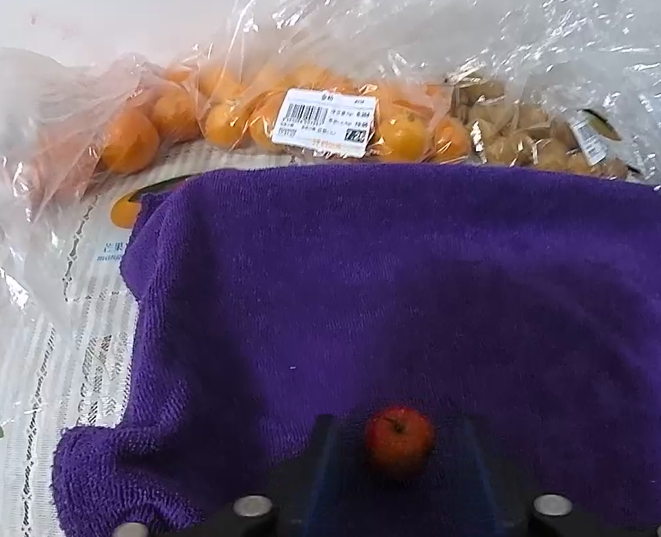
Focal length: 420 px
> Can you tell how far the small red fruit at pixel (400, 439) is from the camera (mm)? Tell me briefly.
The camera sees the small red fruit at pixel (400, 439) at a depth of 114 mm.
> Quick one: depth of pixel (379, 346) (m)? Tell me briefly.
The distance from the camera to pixel (379, 346) is 0.157 m.
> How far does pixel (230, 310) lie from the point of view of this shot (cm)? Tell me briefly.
The z-distance from the camera to pixel (230, 310) is 15.7 cm.
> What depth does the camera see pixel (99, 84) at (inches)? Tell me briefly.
The camera sees pixel (99, 84) at a depth of 8.4 in.
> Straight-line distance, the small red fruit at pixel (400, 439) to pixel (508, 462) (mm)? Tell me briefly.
The Euclidean distance from the small red fruit at pixel (400, 439) to pixel (508, 462) measures 39 mm.
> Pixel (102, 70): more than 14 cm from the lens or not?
Yes.
